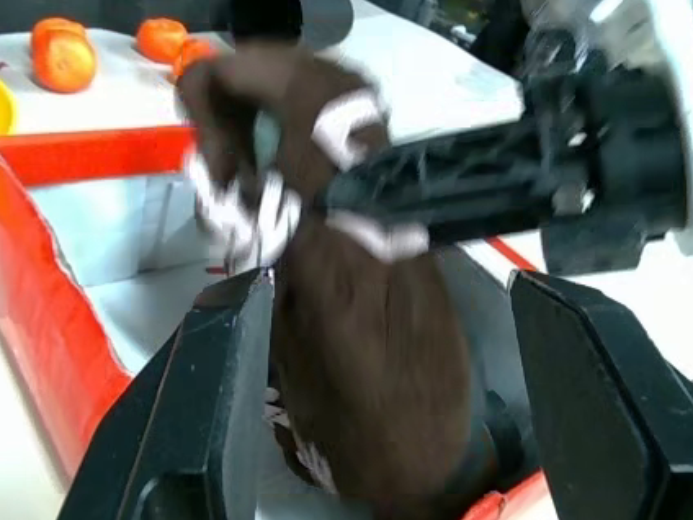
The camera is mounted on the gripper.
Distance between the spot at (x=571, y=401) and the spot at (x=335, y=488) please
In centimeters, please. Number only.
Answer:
16.0
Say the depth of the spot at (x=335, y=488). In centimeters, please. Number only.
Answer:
22.4
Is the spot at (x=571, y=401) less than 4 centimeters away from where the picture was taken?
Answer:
No.
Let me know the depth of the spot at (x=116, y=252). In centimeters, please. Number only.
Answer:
30.5
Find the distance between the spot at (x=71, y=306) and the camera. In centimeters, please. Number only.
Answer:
19.6
